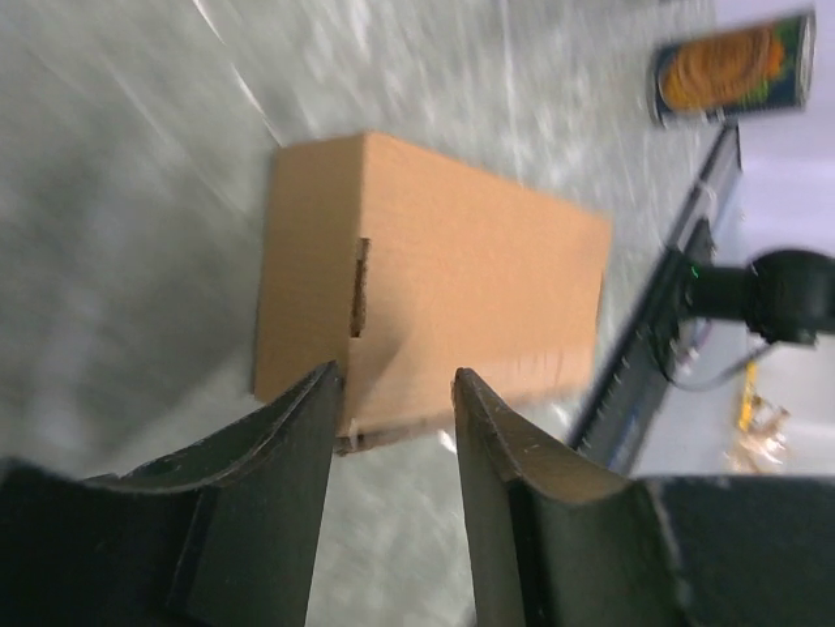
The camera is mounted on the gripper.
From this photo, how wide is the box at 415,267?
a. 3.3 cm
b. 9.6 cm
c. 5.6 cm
b. 9.6 cm
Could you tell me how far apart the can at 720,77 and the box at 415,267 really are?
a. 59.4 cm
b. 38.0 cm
b. 38.0 cm
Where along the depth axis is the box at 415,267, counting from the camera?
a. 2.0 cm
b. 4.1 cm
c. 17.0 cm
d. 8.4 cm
c. 17.0 cm
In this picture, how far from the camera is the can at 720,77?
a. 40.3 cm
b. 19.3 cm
a. 40.3 cm
